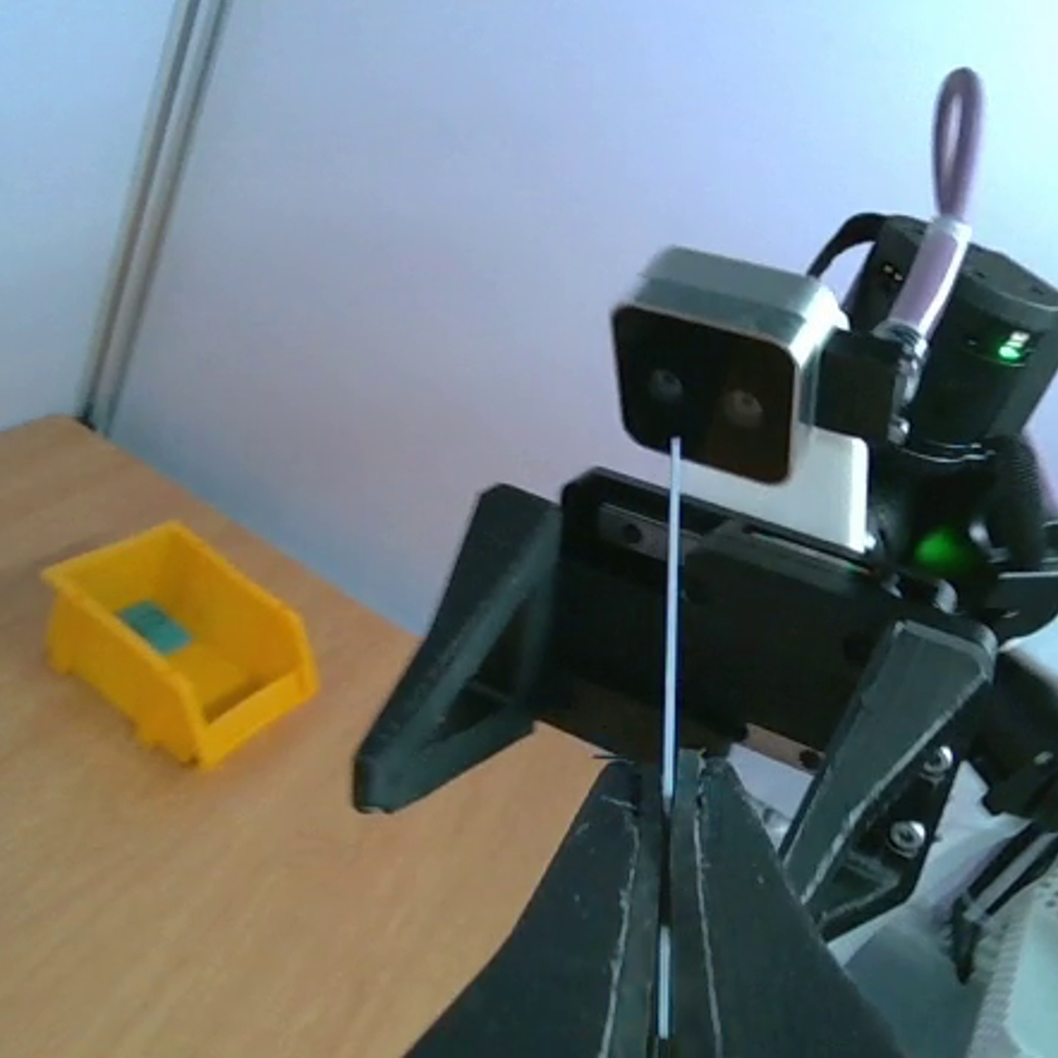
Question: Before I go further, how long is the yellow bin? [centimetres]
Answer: 19cm.

